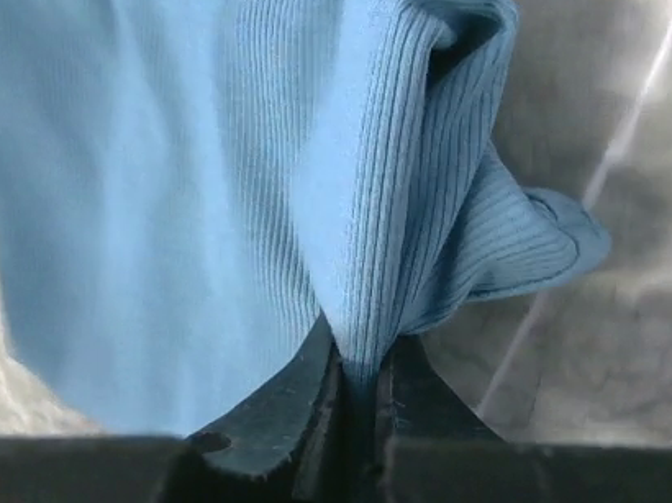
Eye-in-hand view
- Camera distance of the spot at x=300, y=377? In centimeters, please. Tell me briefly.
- Close to 10.0 cm.
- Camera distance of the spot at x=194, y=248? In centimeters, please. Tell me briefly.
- Close to 20.4 cm.
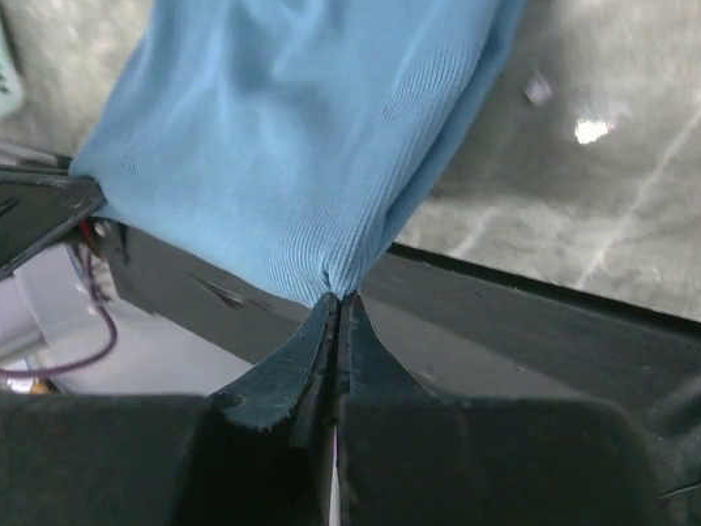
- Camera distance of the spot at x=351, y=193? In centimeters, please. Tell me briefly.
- Close to 16.4 cm.
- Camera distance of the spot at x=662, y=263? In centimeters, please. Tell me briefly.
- Close to 16.9 cm.
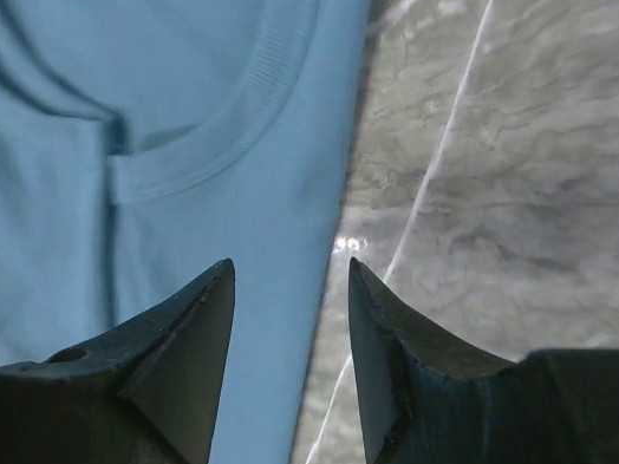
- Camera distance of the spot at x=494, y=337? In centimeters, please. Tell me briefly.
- Close to 18.9 cm.
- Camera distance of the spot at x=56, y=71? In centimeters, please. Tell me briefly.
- Close to 20.6 cm.
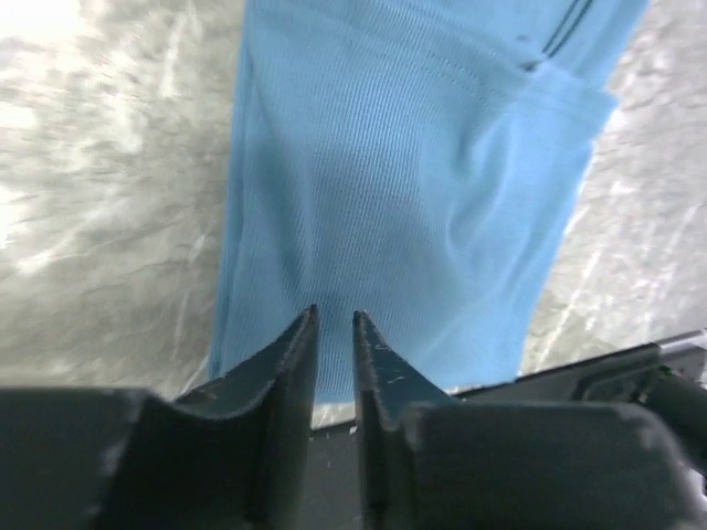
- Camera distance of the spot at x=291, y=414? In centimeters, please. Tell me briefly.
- Close to 8.7 cm.
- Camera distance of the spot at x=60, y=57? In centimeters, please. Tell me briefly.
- Close to 12.8 cm.
